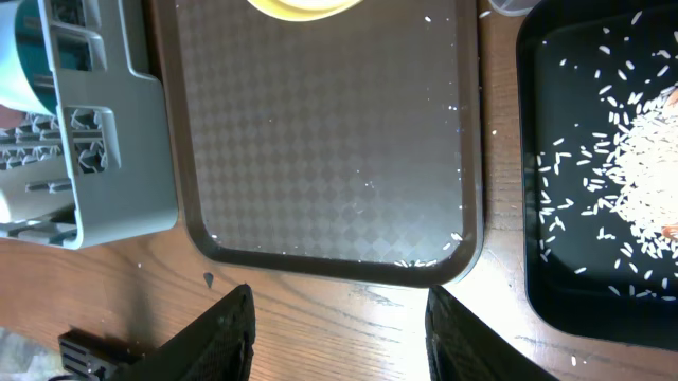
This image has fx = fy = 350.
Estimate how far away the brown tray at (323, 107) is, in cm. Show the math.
Real size ≈ 21.5 cm
Edges: (315, 21), (315, 273)
Apparent size = 273 - 21 = 252 px
Distance from the camera = focal length * real size / apparent size = 350 * 21.5 / 252 = 29.9 cm
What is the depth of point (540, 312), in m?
0.216
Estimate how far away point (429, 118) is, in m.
0.246
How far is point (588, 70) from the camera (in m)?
0.200
